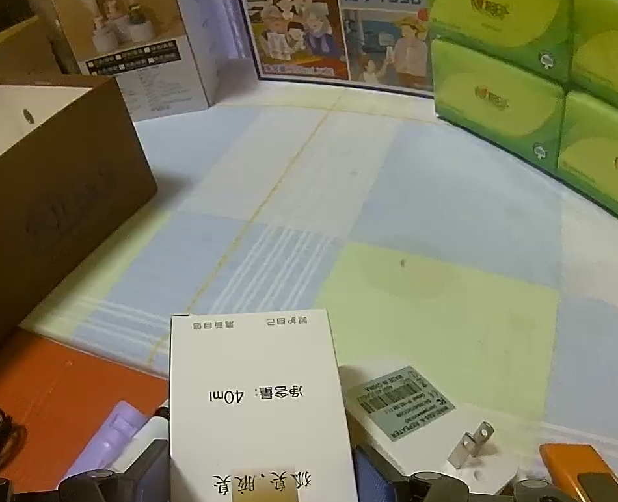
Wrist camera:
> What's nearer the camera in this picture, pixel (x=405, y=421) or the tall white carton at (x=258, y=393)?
The tall white carton at (x=258, y=393)
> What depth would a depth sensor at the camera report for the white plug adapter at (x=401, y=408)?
194 millimetres
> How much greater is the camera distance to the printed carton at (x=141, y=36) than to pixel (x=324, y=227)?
105 millimetres
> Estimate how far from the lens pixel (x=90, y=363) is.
289 millimetres
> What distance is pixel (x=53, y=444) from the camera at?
247 millimetres
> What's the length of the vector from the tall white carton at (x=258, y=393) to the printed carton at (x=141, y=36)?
444 millimetres
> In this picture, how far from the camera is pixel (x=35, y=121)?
464 millimetres
